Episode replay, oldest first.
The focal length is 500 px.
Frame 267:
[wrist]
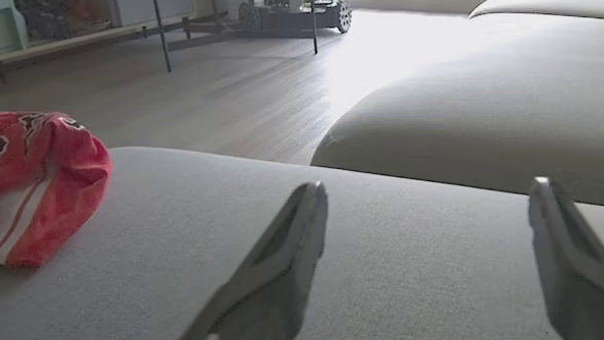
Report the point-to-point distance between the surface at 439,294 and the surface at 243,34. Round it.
10 feet
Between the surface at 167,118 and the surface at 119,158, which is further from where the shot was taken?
the surface at 167,118
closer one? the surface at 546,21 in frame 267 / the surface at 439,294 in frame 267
the surface at 439,294 in frame 267
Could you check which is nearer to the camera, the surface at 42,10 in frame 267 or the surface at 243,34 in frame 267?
the surface at 42,10 in frame 267
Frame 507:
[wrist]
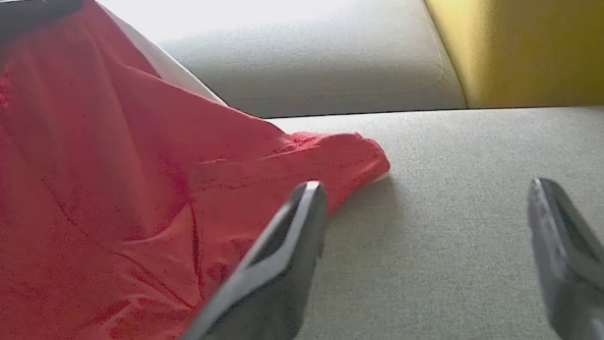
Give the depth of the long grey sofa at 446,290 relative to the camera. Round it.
1 foot
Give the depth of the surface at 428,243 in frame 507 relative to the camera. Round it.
1 foot
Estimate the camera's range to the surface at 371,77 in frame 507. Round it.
2 feet
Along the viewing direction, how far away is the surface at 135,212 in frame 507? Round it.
1 foot
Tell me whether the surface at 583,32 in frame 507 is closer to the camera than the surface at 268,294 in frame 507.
no
